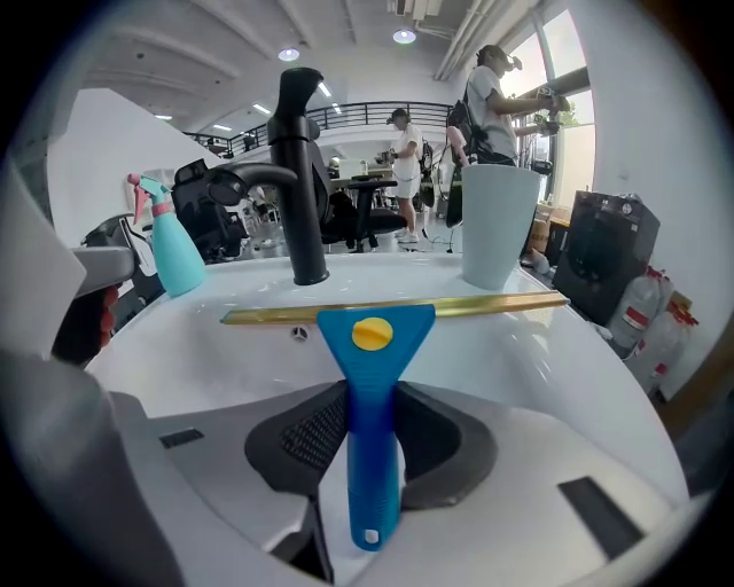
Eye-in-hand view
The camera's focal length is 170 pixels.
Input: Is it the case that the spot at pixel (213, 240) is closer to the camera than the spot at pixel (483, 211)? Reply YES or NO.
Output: NO.
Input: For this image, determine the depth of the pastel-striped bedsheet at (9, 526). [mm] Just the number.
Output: Can't see any pastel-striped bedsheet.
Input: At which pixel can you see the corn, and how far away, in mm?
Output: Not visible.
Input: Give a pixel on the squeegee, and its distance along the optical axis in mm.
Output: (375, 338), 110 mm
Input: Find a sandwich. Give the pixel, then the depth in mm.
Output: Sandwich not visible.
